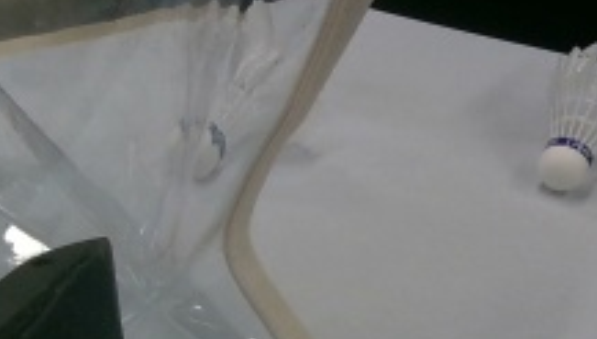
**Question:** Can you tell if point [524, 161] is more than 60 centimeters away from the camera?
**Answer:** no

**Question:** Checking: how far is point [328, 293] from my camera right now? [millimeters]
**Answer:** The depth is 231 millimeters.

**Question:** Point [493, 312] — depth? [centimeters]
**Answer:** Depth: 22.5 centimeters.

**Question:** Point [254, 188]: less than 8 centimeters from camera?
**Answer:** no

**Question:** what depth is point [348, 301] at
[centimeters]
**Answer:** 22.7 centimeters or so.

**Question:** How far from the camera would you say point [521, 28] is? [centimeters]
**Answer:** I'd estimate 70.7 centimeters.

